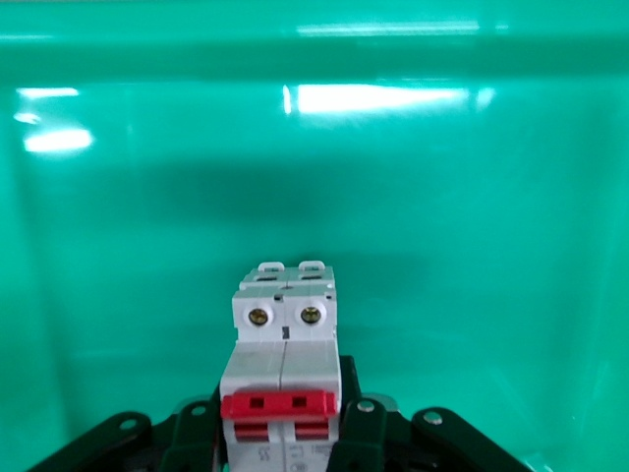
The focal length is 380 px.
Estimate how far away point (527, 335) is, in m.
0.193
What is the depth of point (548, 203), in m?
0.176
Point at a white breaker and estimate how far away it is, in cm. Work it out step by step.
Location: (280, 383)
Edges: (227, 366), (339, 366)
Size in pixels = 339 - 227 = 112 px
True size: about 3.5 cm
Distance = focal length * true size / size in pixels = 380 * 3.5 / 112 = 11.9 cm
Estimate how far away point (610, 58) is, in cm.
15.6
